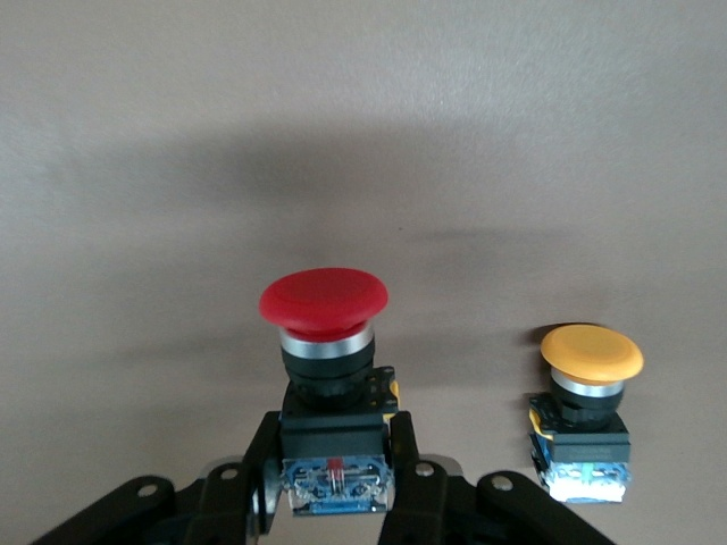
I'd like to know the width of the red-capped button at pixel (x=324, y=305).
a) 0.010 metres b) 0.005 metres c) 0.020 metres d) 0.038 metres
d
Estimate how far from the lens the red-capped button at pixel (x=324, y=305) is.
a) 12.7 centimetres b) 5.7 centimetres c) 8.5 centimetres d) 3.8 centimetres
a
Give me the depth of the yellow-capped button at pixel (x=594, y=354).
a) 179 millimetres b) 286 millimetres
a
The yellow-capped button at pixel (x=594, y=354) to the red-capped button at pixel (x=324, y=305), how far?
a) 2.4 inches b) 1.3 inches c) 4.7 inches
c
